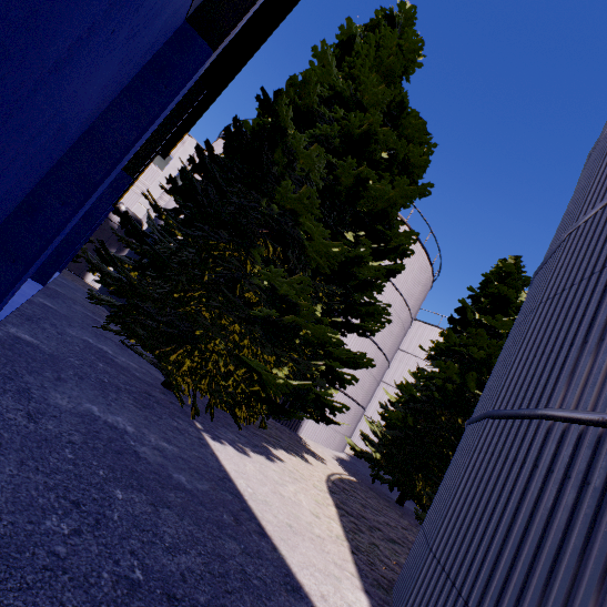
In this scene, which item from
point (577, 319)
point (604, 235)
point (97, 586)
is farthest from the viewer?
point (604, 235)

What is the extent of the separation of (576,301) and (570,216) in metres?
2.85

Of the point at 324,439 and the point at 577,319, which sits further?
the point at 324,439

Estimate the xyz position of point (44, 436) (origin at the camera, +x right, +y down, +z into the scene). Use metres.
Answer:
(-2.63, 1.35, 3.62)

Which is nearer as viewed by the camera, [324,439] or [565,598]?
[565,598]

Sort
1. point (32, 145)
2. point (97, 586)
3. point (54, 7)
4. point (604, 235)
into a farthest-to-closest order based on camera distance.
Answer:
1. point (604, 235)
2. point (32, 145)
3. point (97, 586)
4. point (54, 7)

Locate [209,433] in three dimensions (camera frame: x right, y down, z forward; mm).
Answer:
(-1985, 2710, 7517)

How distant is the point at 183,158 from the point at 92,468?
31.5 meters

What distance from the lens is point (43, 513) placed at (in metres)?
2.66

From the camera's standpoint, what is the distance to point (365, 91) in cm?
917

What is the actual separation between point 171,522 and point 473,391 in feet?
44.2

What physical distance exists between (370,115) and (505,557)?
8924mm

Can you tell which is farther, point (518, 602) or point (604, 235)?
point (604, 235)

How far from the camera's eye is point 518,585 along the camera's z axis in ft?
9.12

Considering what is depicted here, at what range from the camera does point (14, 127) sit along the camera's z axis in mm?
2456

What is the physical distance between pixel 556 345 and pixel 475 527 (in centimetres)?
211

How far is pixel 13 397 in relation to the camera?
13.0 feet

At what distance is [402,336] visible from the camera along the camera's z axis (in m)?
22.1

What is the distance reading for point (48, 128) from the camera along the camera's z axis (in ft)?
10.1

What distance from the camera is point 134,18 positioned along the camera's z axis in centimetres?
297

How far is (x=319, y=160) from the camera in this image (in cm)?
790

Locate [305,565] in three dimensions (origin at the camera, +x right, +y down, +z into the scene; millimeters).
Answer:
(23, 3216, 4490)

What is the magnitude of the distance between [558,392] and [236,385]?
562 centimetres
